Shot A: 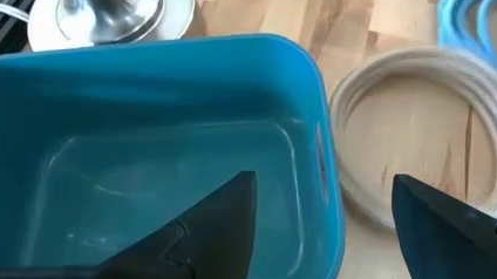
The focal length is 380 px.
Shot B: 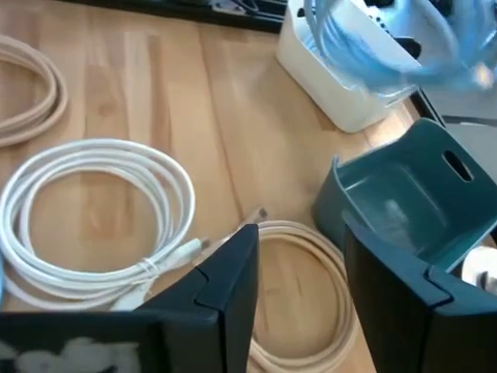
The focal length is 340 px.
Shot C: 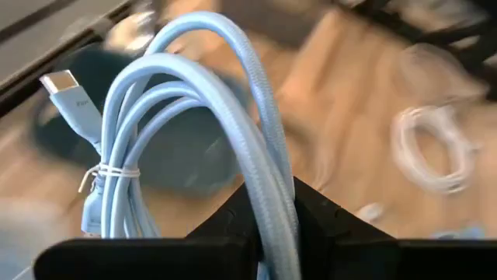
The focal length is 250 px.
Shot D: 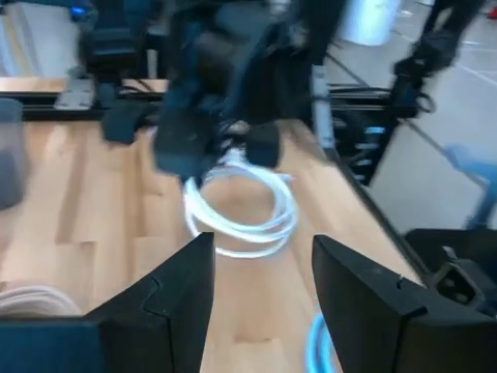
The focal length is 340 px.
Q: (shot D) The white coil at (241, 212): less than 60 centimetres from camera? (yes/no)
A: Yes.
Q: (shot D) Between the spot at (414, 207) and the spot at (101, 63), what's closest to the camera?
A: The spot at (101, 63).
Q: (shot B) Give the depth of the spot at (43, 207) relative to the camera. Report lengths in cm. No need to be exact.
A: 30 centimetres.
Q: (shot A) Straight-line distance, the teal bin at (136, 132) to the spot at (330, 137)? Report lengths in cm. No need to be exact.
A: 16 centimetres.
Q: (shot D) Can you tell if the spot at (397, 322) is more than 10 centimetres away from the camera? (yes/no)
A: No.
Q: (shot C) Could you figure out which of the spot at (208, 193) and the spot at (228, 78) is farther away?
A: The spot at (228, 78).
